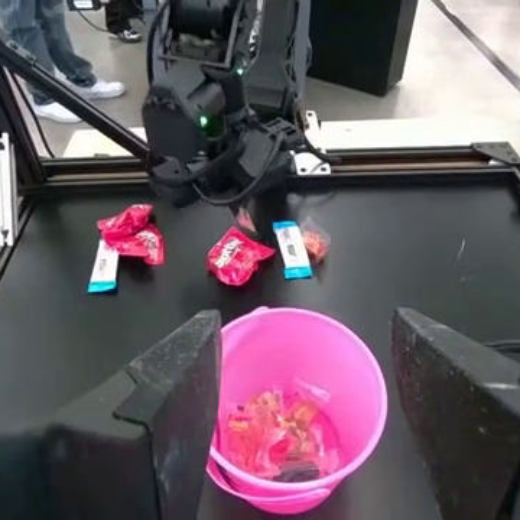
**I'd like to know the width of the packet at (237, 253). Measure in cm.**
~7.3 cm

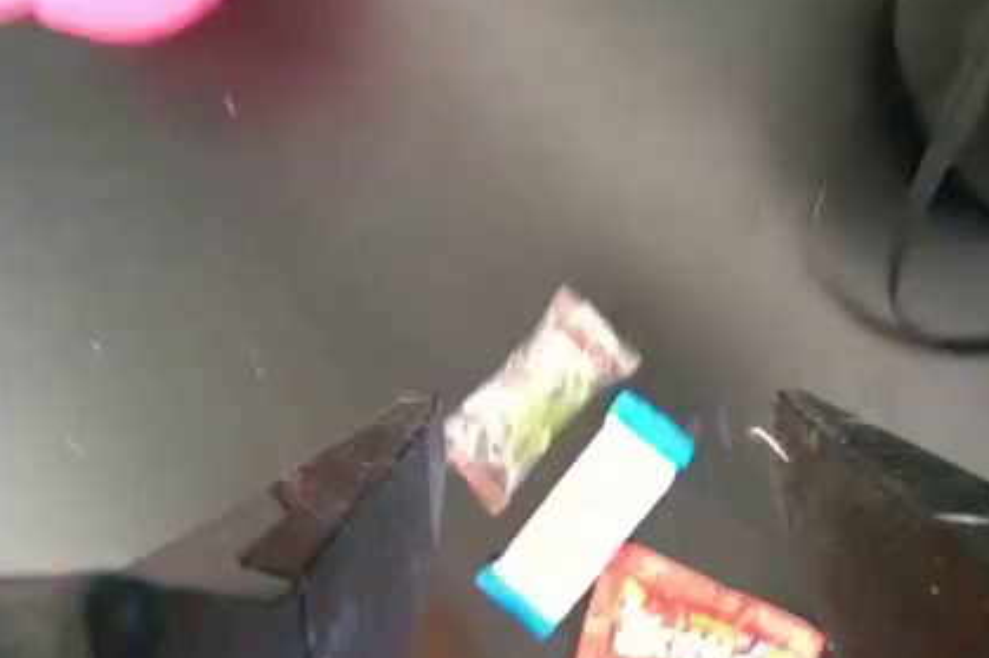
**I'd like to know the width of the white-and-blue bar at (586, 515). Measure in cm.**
~3.2 cm

